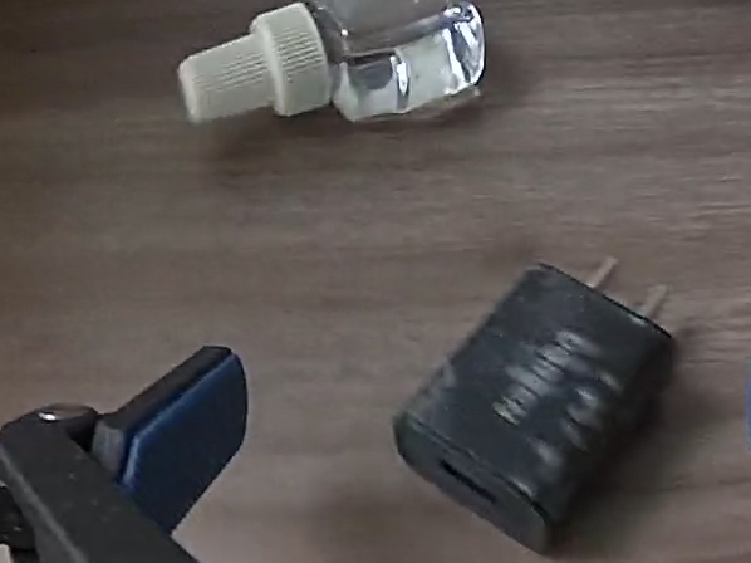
direction to move the beige cap at [293, 60] to reach the black plug charger, left or right: right
Toward the beige cap at [293, 60], the black plug charger must move in the image in this vertical direction: up.
